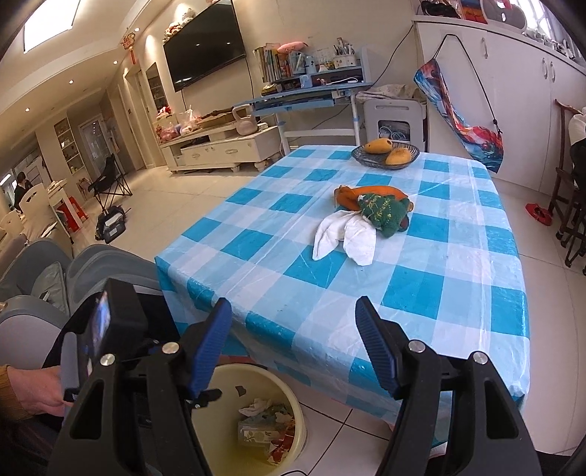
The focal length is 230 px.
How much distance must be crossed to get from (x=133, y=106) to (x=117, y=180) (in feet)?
5.463

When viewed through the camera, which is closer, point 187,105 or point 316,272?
point 316,272

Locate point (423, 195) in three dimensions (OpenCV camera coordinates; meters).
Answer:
(0.206, -0.068, 0.321)

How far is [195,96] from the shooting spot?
6.742ft

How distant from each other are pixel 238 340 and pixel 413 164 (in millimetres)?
456

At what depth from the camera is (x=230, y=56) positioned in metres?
1.499

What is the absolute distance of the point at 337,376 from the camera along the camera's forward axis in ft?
0.586

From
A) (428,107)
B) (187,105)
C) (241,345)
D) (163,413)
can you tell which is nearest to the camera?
(163,413)

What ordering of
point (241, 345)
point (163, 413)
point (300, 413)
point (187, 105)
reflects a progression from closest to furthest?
point (163, 413) < point (300, 413) < point (241, 345) < point (187, 105)

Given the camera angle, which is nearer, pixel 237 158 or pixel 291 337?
pixel 291 337

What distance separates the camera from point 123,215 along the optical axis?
69.02 inches

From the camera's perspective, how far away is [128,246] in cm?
139.6

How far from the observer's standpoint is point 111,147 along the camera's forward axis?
12.243 feet

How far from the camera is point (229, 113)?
163.7 cm

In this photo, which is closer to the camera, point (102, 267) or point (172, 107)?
point (102, 267)

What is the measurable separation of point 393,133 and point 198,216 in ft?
4.386

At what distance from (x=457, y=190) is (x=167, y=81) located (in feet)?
10.526

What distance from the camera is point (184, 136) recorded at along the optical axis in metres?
2.040

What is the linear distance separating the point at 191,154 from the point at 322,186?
2.159m

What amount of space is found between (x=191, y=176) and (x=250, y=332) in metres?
2.385

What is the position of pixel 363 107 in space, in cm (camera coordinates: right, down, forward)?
(42.4, -79.8, 120.6)

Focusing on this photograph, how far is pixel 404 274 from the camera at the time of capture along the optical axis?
0.213 metres

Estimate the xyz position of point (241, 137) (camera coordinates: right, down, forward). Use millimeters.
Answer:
(-396, -785, 1651)
